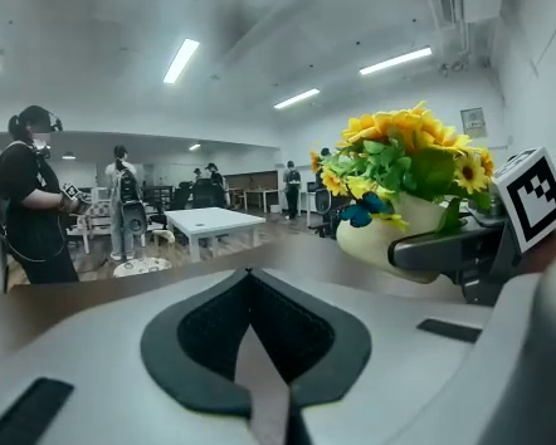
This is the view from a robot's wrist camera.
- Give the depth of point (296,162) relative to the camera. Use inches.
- 212.2 in
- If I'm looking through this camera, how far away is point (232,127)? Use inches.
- 173.4 in
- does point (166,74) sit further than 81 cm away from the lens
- yes
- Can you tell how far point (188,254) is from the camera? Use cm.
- 269.2 cm
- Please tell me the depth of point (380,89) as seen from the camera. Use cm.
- 341.1 cm
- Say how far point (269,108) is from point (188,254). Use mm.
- 4665 mm
